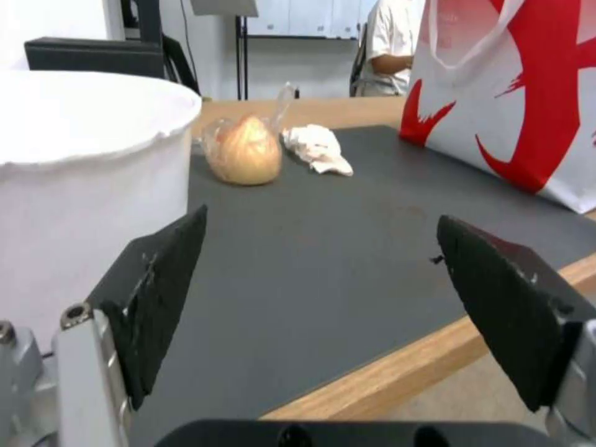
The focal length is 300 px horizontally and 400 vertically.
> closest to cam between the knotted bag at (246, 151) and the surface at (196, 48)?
knotted bag at (246, 151)
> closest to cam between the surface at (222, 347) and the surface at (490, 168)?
surface at (222, 347)
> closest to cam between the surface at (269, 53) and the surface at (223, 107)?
surface at (223, 107)
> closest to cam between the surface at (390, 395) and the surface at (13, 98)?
surface at (390, 395)
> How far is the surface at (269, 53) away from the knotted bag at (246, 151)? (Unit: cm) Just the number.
278.0
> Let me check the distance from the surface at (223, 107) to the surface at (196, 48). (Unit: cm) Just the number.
223.1
